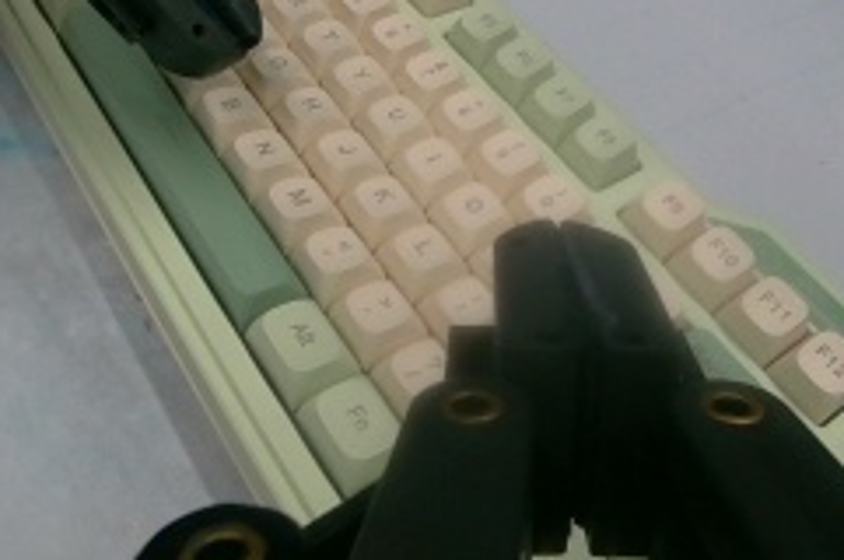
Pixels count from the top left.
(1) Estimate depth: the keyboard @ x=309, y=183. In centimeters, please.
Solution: The keyboard @ x=309, y=183 sits about 19.5 cm away.
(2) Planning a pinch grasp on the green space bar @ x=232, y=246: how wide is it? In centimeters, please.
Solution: My estimate is 1.6 cm.
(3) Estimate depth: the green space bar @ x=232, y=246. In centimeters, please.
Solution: Somewhere near 18.0 cm.
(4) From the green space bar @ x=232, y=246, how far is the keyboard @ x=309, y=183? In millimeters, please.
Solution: Just about 27 mm.
